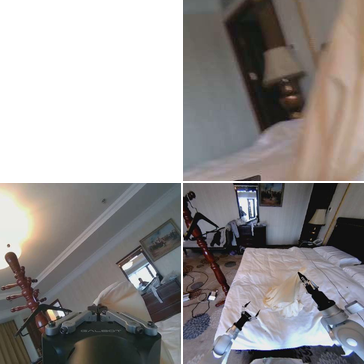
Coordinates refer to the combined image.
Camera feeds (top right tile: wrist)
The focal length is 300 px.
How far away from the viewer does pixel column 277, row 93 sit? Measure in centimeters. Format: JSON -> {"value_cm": 412.9}
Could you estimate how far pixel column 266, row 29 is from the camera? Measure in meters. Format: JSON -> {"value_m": 3.404}
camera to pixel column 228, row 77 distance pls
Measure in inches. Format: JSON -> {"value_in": 161.6}
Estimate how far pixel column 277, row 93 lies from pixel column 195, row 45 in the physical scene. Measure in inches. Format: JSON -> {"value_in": 48.4}
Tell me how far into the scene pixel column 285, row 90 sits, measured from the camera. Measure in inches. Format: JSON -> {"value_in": 115.4}
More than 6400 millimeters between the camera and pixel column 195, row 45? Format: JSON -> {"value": false}
